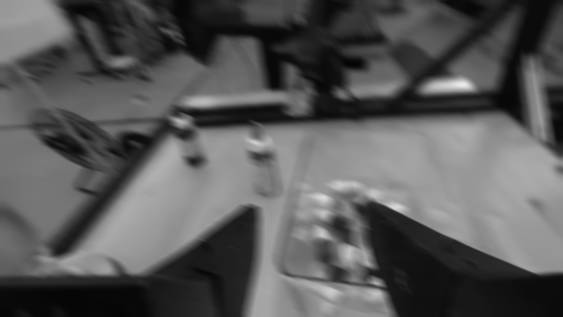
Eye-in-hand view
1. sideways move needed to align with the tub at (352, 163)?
Right by 10.7 cm
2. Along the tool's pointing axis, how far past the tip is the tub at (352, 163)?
36.6 cm
